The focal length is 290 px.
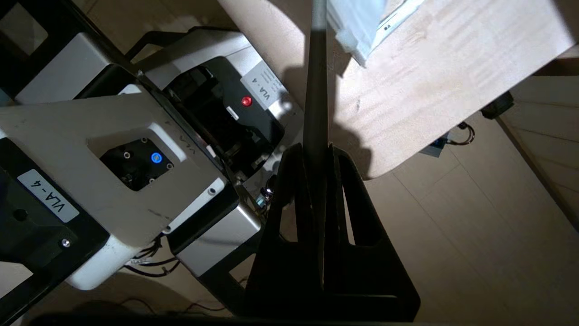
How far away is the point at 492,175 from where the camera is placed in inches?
40.27

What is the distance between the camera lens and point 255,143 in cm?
87.8

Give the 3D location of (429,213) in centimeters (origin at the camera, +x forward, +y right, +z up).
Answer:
(108.3, 51.2, -18.5)

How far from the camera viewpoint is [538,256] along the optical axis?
1100 mm

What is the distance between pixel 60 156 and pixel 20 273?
0.083 m

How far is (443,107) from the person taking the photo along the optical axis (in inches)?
10.25

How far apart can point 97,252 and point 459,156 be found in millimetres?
1090

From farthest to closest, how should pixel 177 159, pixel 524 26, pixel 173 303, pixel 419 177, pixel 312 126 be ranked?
pixel 173 303
pixel 419 177
pixel 177 159
pixel 524 26
pixel 312 126

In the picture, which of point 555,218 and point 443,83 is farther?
point 555,218

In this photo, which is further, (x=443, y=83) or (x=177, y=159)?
(x=177, y=159)

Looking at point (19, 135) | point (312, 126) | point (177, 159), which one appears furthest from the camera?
point (177, 159)

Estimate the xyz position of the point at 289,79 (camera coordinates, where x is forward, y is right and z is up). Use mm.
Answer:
(271, -1, 77)

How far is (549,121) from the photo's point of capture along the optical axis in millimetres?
736

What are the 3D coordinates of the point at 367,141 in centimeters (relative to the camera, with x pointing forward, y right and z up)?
(27.3, 7.2, 2.0)

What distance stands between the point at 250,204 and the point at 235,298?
167mm

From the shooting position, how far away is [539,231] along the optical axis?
1.071 metres

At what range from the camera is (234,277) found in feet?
1.582

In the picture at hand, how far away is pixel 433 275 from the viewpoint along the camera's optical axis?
1155mm

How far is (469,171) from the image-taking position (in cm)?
102.7

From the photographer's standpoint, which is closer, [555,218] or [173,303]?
[555,218]

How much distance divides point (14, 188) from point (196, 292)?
4.110ft

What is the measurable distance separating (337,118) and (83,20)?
0.384 metres

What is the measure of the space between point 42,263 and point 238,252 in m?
0.291
